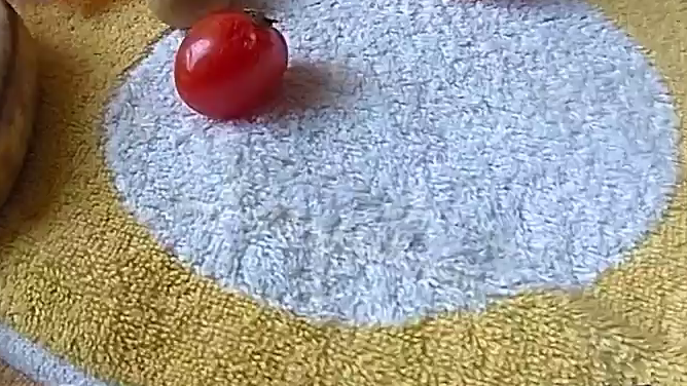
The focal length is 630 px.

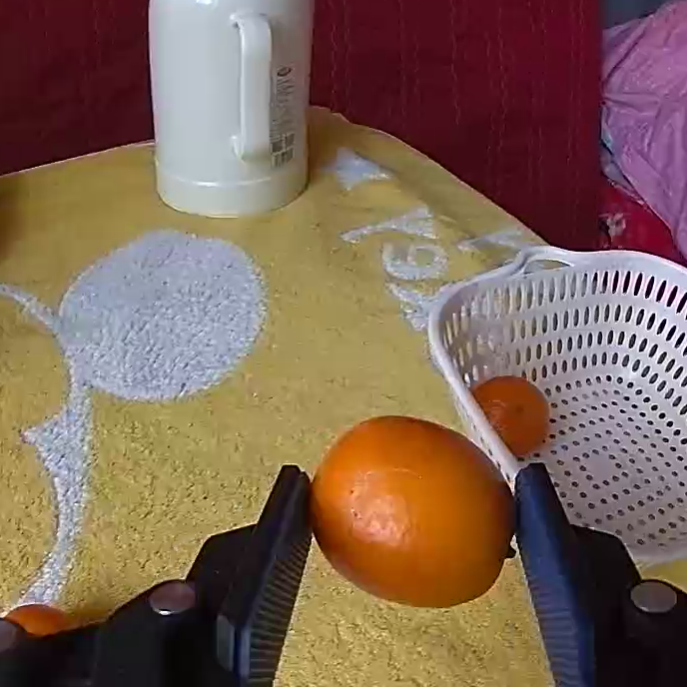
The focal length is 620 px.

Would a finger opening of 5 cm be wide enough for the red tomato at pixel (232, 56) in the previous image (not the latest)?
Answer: yep
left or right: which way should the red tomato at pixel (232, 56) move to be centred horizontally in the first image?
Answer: right
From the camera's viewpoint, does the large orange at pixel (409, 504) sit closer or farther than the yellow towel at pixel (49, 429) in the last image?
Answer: closer
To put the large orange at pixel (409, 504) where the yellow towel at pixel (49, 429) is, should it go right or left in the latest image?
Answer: left
